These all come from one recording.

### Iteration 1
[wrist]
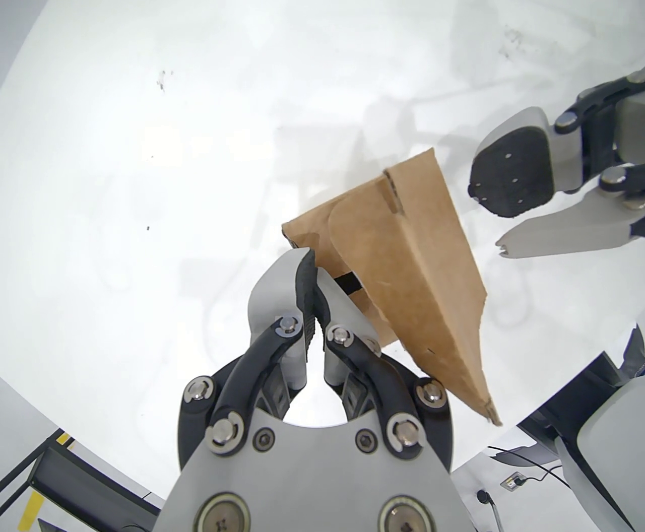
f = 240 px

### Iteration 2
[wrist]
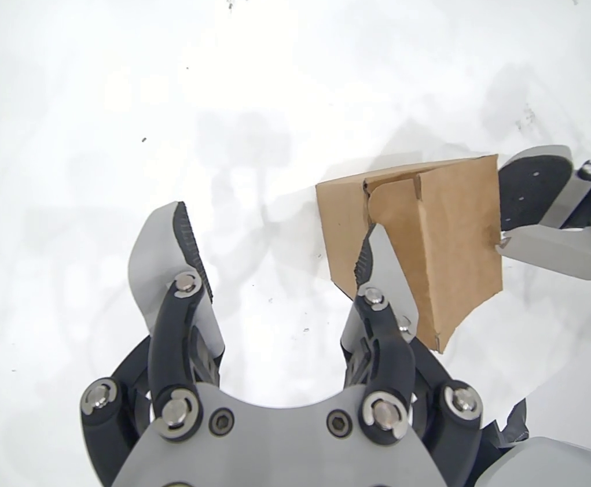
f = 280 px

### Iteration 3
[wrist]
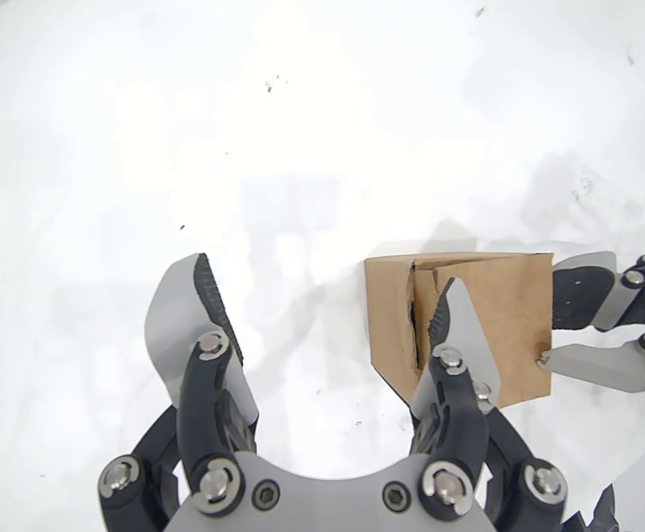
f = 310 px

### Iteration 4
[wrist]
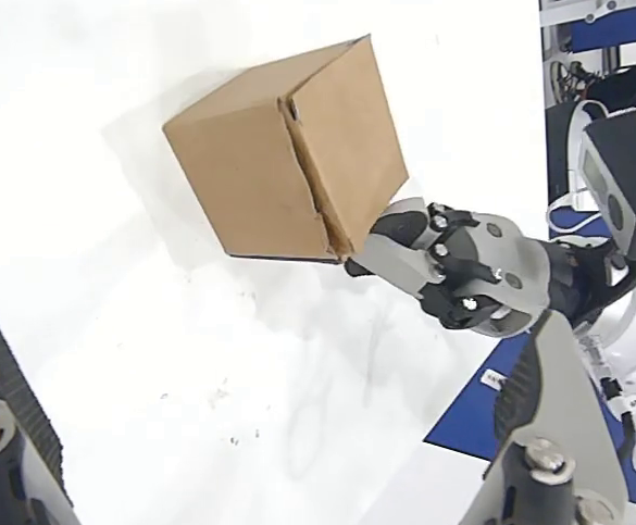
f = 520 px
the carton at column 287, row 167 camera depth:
236 mm
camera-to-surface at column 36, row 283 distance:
215 mm
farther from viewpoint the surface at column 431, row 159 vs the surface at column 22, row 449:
the surface at column 431, row 159
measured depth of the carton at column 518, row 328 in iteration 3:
155 mm
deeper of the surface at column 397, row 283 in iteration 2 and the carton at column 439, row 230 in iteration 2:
the carton at column 439, row 230 in iteration 2
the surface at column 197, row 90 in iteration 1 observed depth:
176 mm
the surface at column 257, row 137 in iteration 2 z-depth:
198 mm
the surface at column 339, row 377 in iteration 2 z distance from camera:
251 mm
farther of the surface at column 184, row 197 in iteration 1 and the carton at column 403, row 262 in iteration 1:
the surface at column 184, row 197 in iteration 1
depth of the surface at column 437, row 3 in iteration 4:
489 mm
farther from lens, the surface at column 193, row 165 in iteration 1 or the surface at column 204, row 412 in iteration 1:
the surface at column 193, row 165 in iteration 1
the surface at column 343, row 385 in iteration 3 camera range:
227 mm
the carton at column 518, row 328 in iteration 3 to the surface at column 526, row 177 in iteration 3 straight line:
152 mm
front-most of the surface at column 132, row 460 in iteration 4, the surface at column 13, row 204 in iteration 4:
the surface at column 13, row 204 in iteration 4
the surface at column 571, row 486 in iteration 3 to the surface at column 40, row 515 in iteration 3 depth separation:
62 mm
